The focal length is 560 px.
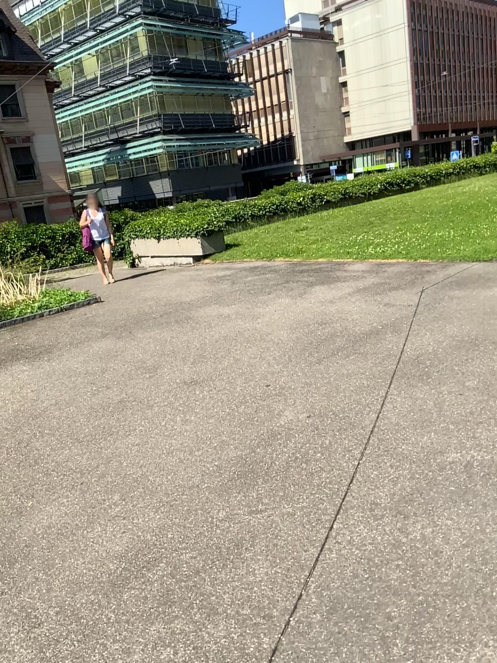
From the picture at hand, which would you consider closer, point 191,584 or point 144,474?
point 191,584

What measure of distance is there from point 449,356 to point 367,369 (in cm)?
58

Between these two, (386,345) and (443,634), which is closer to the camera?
(443,634)

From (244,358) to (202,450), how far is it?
1471 mm

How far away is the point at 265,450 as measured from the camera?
3.00m

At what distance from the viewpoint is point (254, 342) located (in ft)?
15.9

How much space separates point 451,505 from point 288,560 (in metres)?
0.72

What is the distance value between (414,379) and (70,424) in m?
2.29

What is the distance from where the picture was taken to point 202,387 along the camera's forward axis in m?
4.06

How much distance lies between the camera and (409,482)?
2.50 metres

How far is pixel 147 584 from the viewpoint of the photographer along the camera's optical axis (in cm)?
212

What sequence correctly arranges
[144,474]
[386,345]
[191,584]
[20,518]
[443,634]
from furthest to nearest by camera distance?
[386,345], [144,474], [20,518], [191,584], [443,634]

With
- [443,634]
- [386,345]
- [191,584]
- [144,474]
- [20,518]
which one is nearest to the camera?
[443,634]

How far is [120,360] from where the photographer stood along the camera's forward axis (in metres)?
4.91

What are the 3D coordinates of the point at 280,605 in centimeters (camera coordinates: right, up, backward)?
(11, -93, -191)

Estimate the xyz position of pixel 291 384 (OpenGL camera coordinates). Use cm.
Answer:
(30, -37, -385)

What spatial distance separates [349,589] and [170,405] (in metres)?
2.12

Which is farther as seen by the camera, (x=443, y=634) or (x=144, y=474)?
(x=144, y=474)

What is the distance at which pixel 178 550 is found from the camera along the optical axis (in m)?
2.29

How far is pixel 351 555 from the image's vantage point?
82.2 inches

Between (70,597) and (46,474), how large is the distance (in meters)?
1.11

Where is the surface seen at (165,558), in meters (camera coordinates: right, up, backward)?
(-0.33, -0.91, -2.25)

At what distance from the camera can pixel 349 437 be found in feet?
9.81
